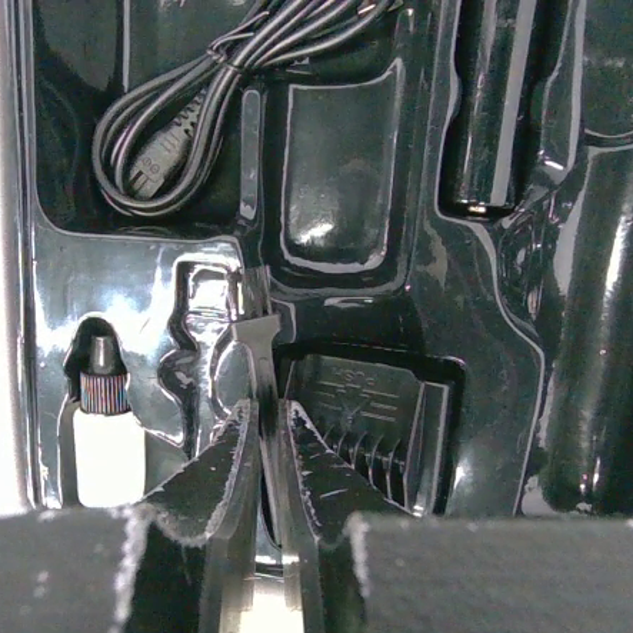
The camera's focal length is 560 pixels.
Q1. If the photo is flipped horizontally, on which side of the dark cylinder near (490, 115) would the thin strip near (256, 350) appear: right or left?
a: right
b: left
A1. a

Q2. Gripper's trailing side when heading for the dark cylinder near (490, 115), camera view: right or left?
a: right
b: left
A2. b

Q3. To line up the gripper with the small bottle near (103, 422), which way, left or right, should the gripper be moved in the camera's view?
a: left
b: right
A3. a

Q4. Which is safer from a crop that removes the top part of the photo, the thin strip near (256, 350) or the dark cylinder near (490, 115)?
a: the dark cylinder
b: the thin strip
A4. b

